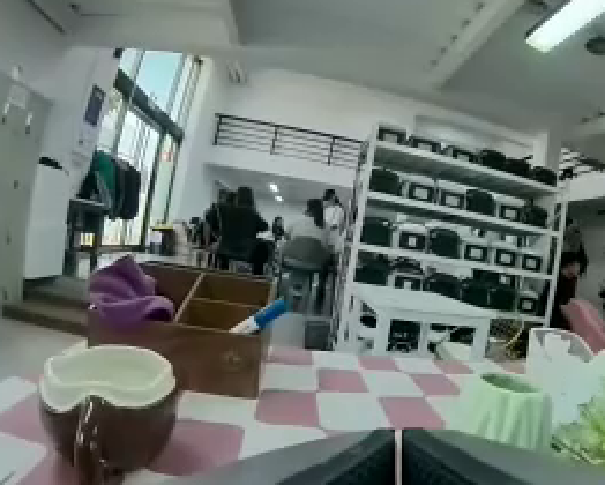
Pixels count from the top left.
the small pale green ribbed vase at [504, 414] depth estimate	0.11 m
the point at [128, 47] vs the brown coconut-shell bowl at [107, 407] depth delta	3.11 m
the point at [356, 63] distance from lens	3.15 m
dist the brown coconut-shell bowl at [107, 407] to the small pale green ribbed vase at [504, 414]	0.22 m
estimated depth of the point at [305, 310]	3.69 m
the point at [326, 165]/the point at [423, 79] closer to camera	The point at [423, 79]
